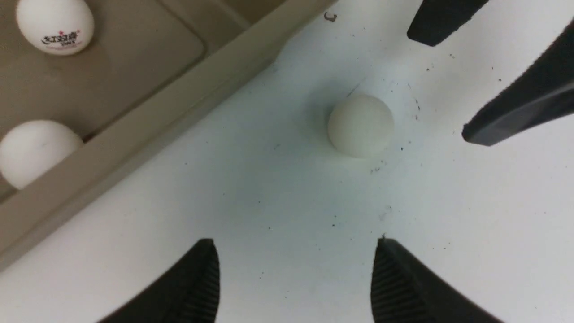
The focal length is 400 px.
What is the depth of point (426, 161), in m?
0.30
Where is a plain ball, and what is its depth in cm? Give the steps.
Location: (361, 124)
Opposite edges: (330, 116), (391, 136)
Size in the image = sqrt((391 - 330)^2 + (136 - 116)^2) = 64 px
Actual size: about 4.1 cm
Depth = focal length * actual size / size in the image = 400 * 4.1 / 64 = 25.6 cm
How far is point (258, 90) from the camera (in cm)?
29.5
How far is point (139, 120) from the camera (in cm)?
15.8
